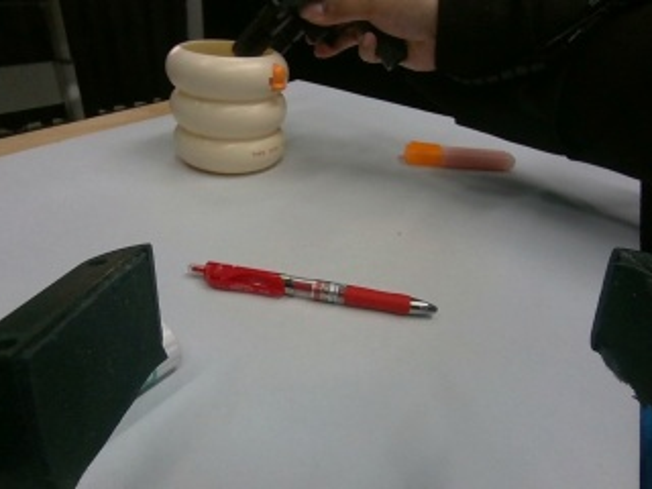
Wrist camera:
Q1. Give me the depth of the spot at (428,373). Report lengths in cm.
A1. 22.3 cm

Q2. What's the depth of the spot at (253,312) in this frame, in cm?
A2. 25.2 cm

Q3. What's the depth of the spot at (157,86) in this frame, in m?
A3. 2.520 m

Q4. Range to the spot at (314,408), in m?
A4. 0.201 m

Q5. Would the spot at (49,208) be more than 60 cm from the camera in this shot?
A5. no

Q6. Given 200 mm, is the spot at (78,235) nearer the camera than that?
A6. no

